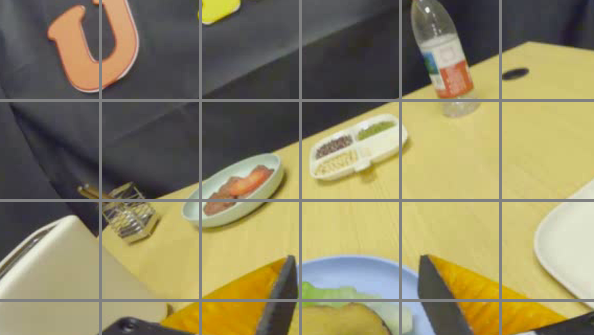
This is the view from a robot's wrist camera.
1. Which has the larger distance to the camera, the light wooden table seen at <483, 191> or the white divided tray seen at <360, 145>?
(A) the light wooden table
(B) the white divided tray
B
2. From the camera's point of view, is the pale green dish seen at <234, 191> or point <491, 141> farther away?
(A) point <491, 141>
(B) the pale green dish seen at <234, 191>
B
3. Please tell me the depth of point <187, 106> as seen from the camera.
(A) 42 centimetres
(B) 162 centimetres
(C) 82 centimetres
C
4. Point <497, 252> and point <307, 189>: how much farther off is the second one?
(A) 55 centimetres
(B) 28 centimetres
B
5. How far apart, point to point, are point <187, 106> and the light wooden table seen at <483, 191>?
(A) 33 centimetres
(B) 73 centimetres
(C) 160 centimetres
B
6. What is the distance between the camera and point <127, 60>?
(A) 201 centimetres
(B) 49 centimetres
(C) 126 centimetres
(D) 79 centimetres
D
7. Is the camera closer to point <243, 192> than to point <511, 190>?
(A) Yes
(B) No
B
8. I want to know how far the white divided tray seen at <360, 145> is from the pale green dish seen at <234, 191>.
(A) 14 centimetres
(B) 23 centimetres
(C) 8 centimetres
B
